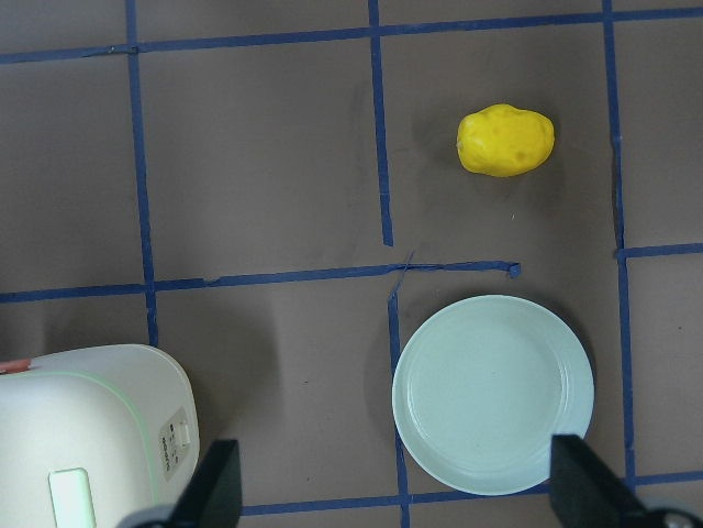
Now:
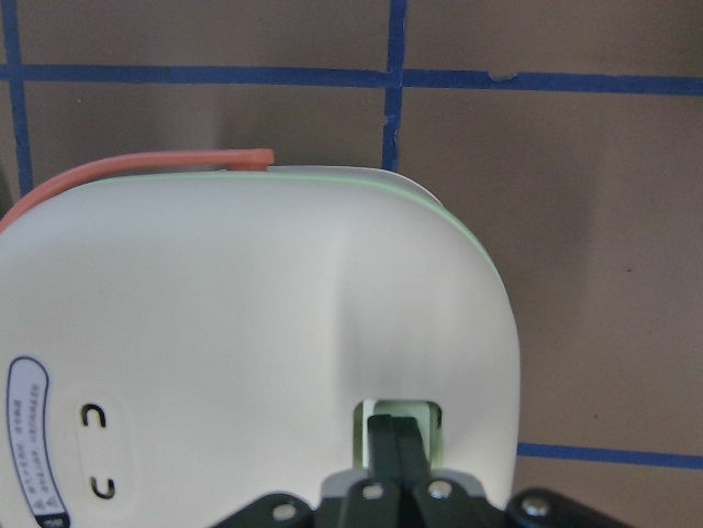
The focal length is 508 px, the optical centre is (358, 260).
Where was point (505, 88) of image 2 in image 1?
[214, 286]
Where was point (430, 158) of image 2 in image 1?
[177, 330]
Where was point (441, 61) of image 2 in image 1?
[175, 275]
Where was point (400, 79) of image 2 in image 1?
[153, 287]
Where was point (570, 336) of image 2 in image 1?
[281, 428]
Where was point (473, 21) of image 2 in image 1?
[190, 252]
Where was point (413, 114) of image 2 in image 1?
[163, 306]
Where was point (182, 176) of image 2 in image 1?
out of view
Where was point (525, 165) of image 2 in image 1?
[233, 328]
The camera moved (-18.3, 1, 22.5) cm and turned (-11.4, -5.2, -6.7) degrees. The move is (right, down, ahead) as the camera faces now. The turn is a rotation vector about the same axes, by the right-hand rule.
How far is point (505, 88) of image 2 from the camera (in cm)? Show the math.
Same point in image 1: (214, 286)
Lens distortion: small
Without the rotation = (214, 286) rotated by (11.4, 5.2, 6.7) degrees = (265, 171)
Disparity in x = 265 − 505 = -240 px
Pixels from centre = 265 − 358 = -93 px
Depth = (focal length × move right − pixels from centre × move ahead) / disparity = (508 × (-18.3) − (-93) × 22.5) / (-240) = (-9296.4 − (-2092.5)) / (-240) = -7203.9 / (-240) = 30.0 cm
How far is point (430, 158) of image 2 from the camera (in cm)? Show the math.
Same point in image 1: (177, 330)
Lens distortion: small
Without the rotation = (177, 330) rotated by (11.4, 5.2, 6.7) degrees = (227, 210)
Disparity in x = 227 − 430 = -203 px
Pixels from centre = 227 − 358 = -131 px
Depth = (focal length × move right − pixels from centre × move ahead) / disparity = (508 × (-18.3) − (-131) × 22.5) / (-203) = (-9296.4 − (-2947.5)) / (-203) = -6348.9 / (-203) = 31.3 cm
